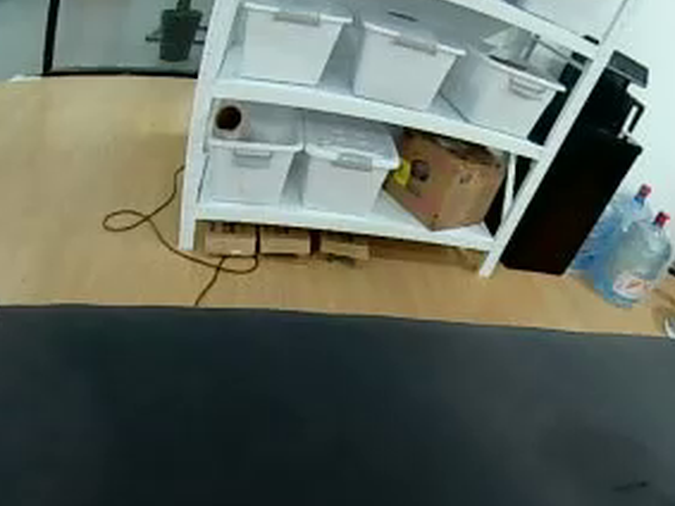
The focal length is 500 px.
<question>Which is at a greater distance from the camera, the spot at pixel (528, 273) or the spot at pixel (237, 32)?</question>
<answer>The more distant is the spot at pixel (528, 273).</answer>
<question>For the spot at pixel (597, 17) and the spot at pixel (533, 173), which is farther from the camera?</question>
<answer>The spot at pixel (533, 173), by depth.</answer>
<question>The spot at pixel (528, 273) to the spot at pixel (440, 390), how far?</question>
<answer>Around 1.72 m.</answer>
